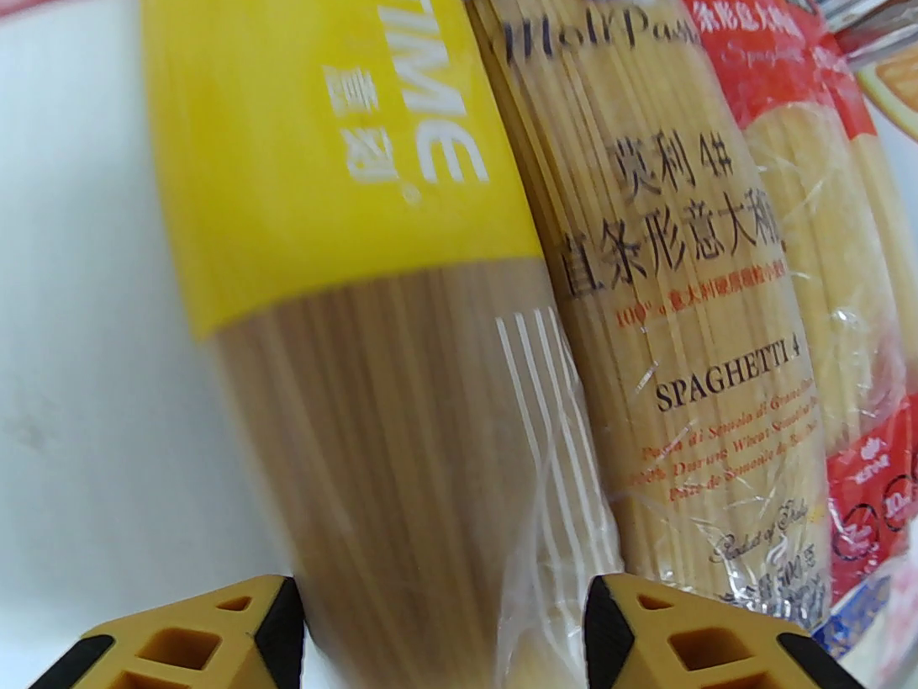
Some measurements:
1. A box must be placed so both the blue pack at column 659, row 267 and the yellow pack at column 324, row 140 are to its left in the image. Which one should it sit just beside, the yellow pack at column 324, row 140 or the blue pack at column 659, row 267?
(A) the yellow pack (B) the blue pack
(B)
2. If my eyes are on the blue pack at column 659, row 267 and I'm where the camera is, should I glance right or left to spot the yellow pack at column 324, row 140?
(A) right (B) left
(B)
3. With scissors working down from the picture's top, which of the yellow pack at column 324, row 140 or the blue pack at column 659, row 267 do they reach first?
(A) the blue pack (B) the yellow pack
(B)
